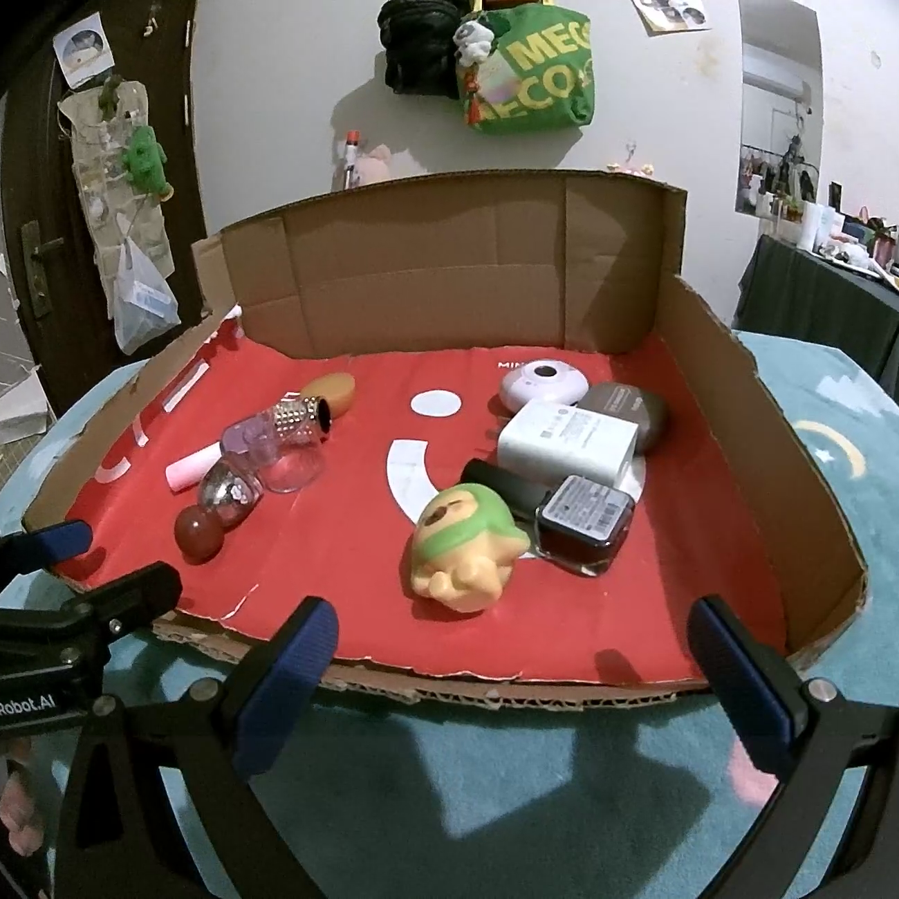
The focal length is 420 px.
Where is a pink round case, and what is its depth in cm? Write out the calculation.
Location: (545, 381)
Opposite edges: (499, 390), (585, 377)
Size in pixels = sqrt((585 - 499)**2 + (390 - 377)**2) = 87 px
Actual size ~ 5.2 cm
Depth = focal length * actual size / size in pixels = 420 * 5.2 / 87 = 25.1 cm
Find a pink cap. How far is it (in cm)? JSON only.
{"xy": [194, 467], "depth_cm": 20.1}
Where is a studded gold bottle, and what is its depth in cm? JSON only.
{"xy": [299, 419], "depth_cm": 21.7}
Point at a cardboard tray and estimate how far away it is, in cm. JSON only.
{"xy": [752, 388], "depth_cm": 14.7}
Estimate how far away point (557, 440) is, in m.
0.191
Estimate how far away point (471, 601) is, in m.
0.139
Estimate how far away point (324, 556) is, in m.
0.173
